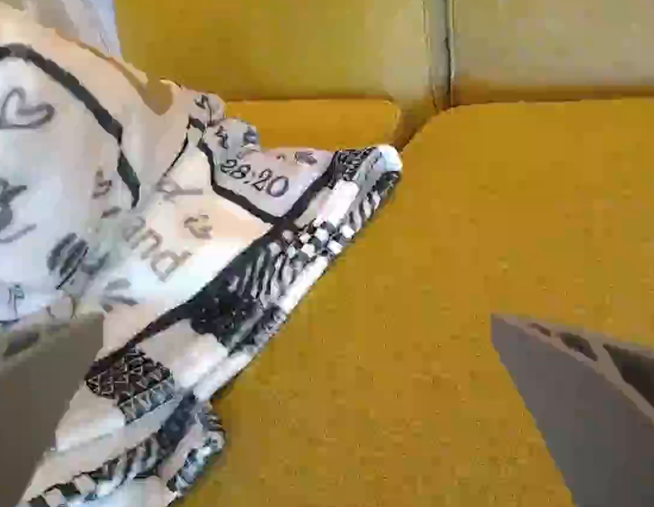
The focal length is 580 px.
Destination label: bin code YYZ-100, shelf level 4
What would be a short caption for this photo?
Patterned blanket on a yellow couch
What's the spatial distance between the spot at column 391, row 396 and the blanket @ column 59, row 206?
8.9 in.
What's the camera depth reading for the spot at column 328, row 132?
26.7 in.
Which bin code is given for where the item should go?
YYZ-100
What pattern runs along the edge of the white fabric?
Black and white patchwork, with checks and stripes
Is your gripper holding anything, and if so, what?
Nothing, the jaws look open and empty
